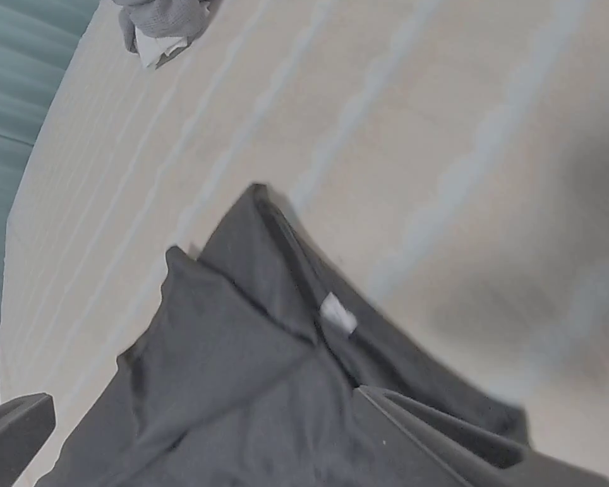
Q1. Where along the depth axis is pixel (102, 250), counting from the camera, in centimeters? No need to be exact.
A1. ~37 cm

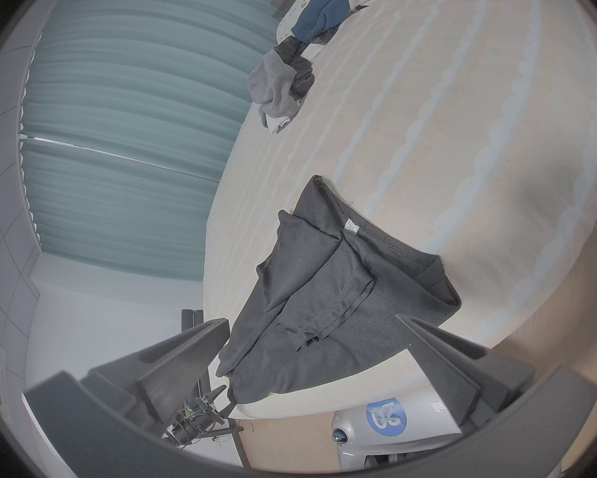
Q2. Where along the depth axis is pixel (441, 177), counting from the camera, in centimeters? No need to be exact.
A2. ~12 cm

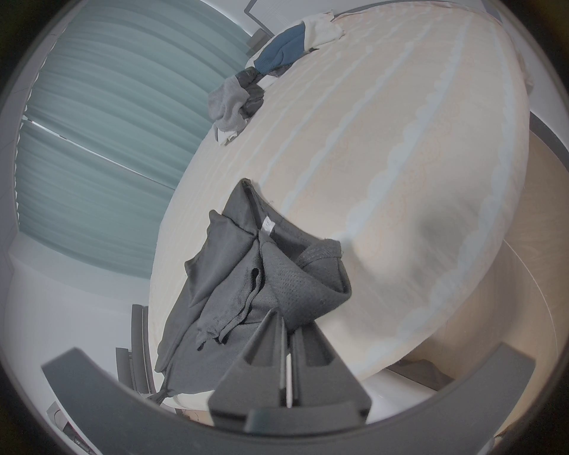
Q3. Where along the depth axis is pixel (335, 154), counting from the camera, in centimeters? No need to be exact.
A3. ~14 cm

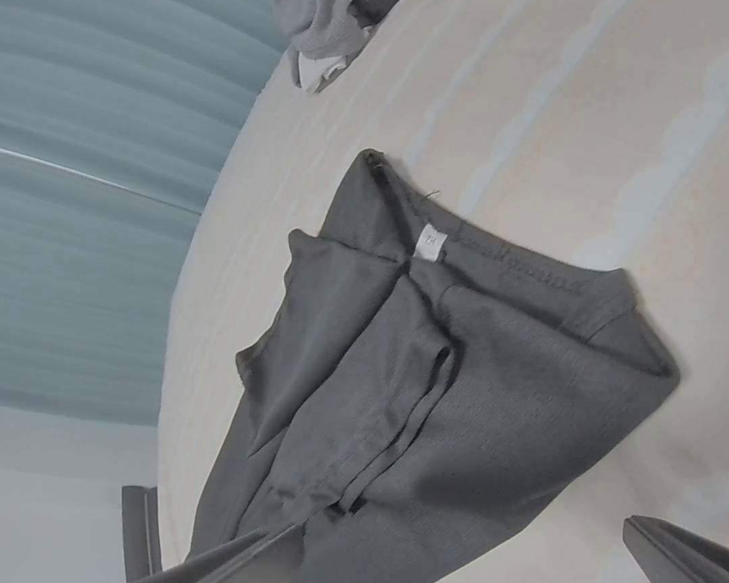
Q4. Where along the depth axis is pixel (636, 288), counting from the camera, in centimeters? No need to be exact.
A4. ~9 cm

